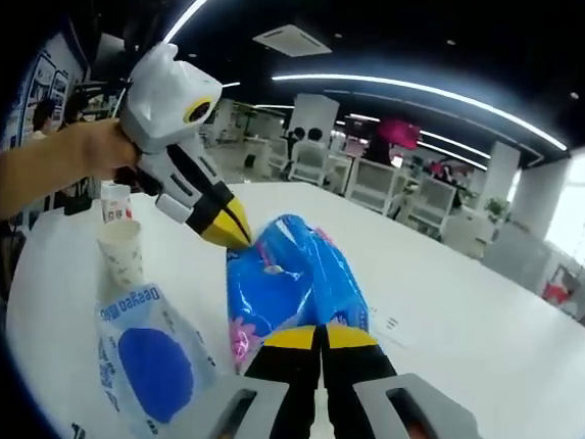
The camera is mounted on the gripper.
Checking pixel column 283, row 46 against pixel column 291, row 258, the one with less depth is pixel column 291, row 258.
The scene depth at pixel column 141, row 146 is 0.128 m.
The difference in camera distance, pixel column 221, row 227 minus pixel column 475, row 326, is -0.096 m.
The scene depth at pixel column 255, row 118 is 4.453 m.
